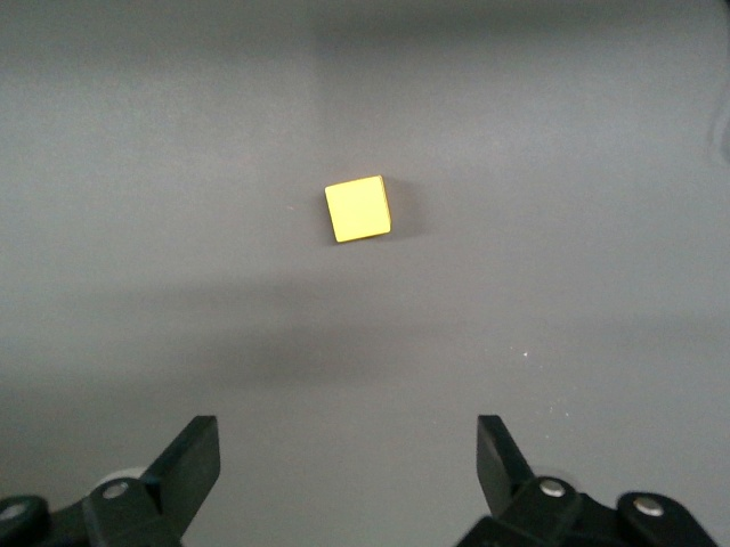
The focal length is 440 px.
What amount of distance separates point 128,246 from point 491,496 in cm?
44.4

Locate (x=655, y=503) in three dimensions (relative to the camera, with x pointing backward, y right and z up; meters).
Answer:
(-0.095, 0.063, -0.050)

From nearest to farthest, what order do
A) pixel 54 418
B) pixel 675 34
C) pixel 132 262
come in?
pixel 675 34, pixel 132 262, pixel 54 418

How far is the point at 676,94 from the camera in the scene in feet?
1.307

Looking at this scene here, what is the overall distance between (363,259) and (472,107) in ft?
0.582

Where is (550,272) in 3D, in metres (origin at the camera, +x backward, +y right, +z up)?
(-0.441, 0.183, 0.002)

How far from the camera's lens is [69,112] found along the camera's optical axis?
0.428 metres

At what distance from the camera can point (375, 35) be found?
0.400 meters

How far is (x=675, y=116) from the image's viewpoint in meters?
0.403

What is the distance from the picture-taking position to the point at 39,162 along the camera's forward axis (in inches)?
17.35

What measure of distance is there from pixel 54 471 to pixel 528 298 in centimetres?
58.5

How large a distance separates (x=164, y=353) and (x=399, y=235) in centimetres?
28.7

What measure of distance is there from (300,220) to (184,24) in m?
0.209

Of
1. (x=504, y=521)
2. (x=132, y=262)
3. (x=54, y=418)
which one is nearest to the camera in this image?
(x=504, y=521)

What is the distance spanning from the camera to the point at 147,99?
1.385 feet

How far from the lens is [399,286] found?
452 mm

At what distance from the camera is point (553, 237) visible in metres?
0.433

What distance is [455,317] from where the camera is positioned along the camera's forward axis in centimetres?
45.6

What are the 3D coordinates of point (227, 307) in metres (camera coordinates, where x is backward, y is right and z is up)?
(-0.466, -0.148, -0.034)

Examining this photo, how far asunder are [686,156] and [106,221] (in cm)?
57.2

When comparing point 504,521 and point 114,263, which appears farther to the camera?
point 114,263

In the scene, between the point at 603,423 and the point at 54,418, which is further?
the point at 54,418

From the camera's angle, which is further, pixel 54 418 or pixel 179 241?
pixel 54 418
